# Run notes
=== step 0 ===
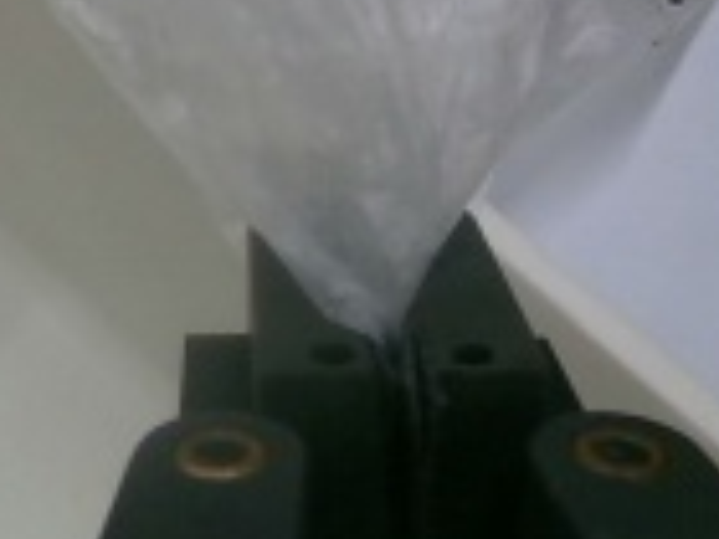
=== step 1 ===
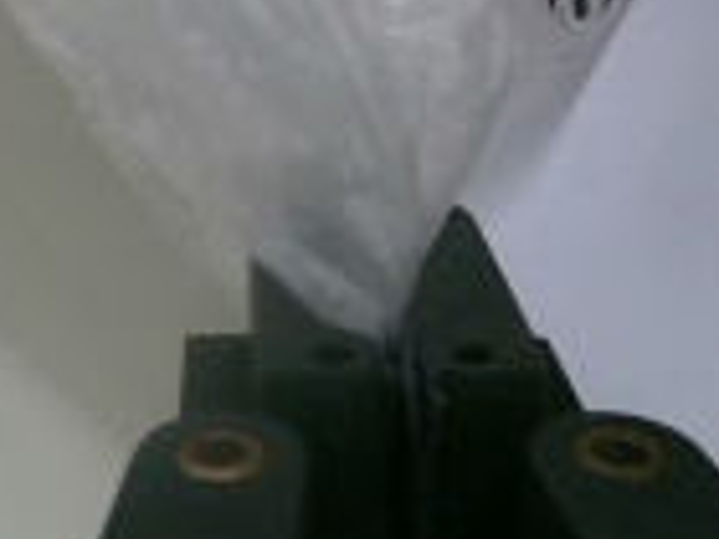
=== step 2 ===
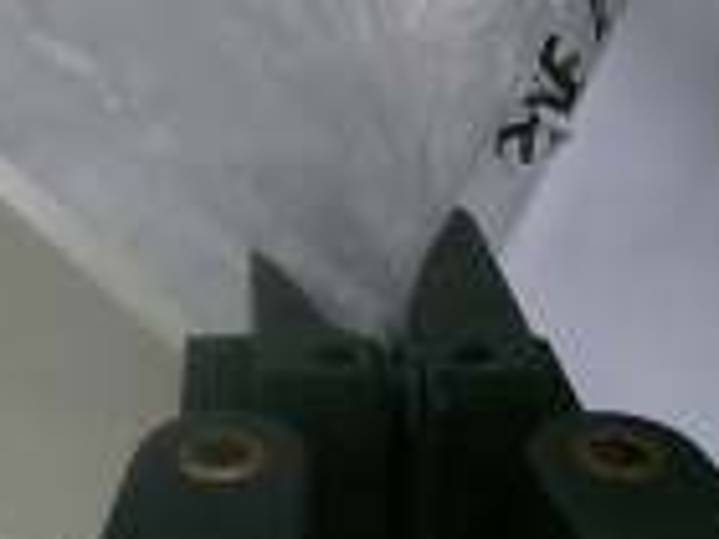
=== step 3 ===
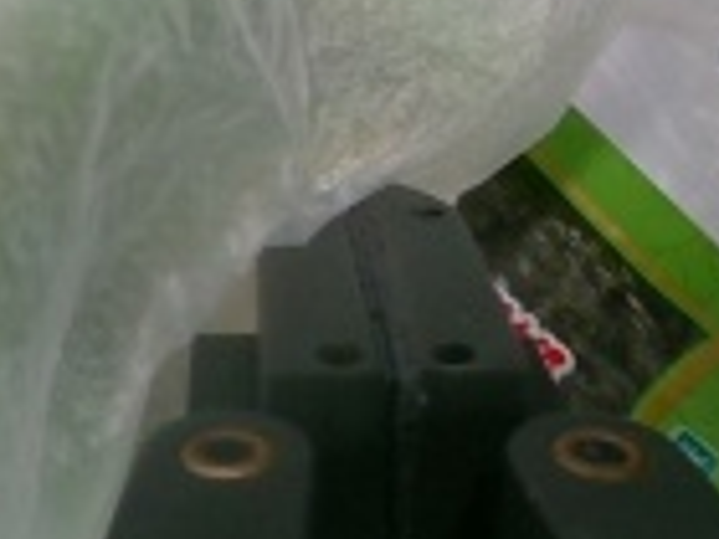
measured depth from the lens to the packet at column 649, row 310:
18 cm
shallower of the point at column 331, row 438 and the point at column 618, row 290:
The point at column 331, row 438
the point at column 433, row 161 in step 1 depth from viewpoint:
10 cm
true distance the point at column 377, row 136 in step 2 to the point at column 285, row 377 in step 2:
3 cm
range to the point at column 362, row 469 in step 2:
8 cm
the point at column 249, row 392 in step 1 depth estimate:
9 cm
